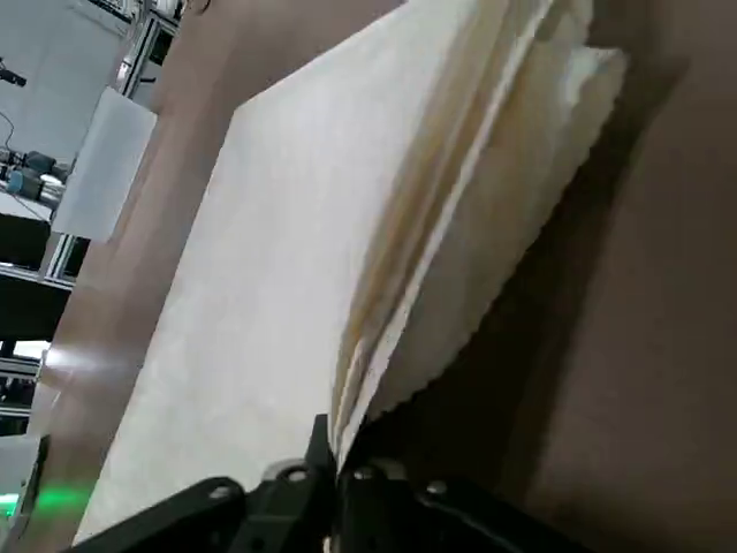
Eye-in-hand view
What's the depth to the tablecloth at pixel (288, 252)? I need it in m. Tell me briefly.
Roughly 0.270 m.
Tell me which of the spot at pixel (331, 369) and the spot at pixel (424, 217) sits nearer to the lens. Tell me briefly.
The spot at pixel (424, 217), I think.
what depth is the spot at pixel (537, 506) at
I need it in m. Tell me briefly.
The spot at pixel (537, 506) sits about 0.120 m away.
Does the spot at pixel (713, 271) lie farther from the camera than the spot at pixel (237, 388)? (Y/N)
N
Using depth, how far is the spot at pixel (424, 217) from the spot at pixel (331, 281)? I need it in m. Tell me briefly.
Roughly 0.083 m.
